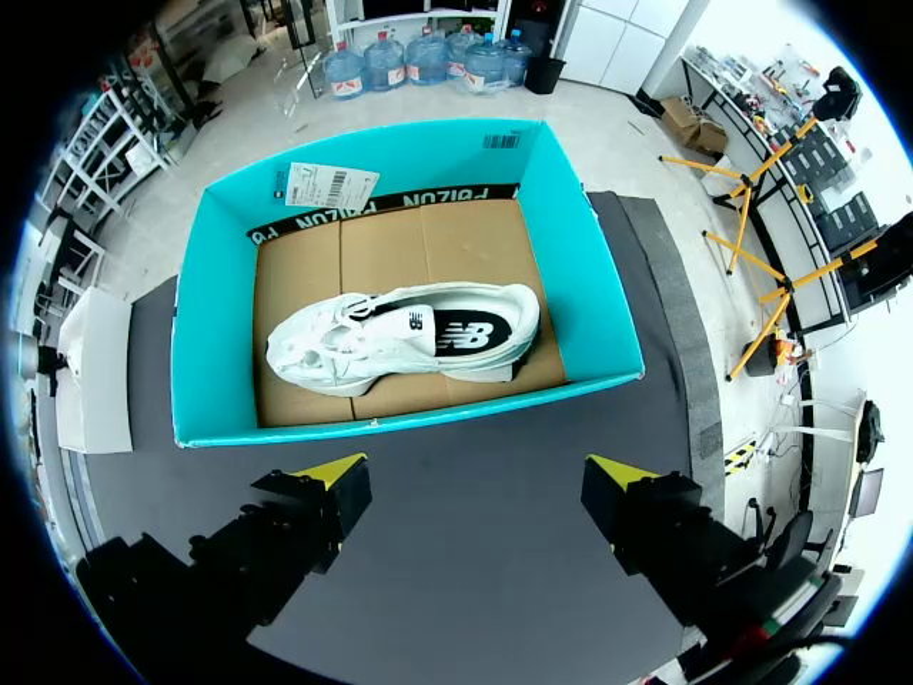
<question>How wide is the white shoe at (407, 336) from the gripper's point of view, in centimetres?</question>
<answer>7.7 cm</answer>
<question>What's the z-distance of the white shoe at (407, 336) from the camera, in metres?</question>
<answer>0.254 m</answer>
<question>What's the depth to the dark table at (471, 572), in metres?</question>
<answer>0.297 m</answer>
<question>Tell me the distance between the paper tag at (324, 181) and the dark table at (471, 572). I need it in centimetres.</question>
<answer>50.1 cm</answer>
